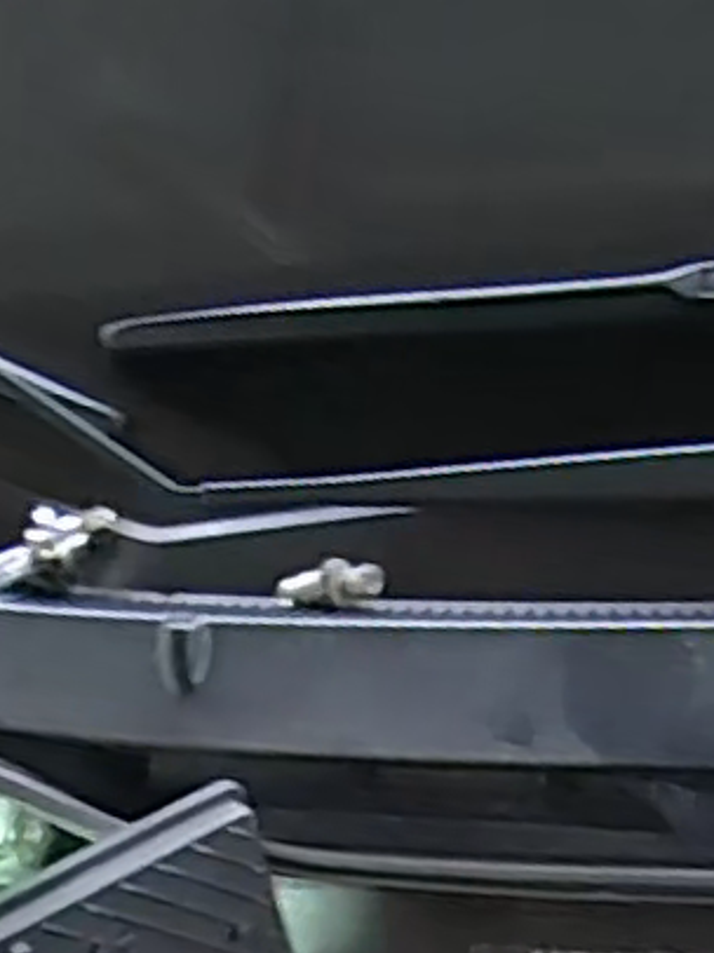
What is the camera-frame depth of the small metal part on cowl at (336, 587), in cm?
64.8
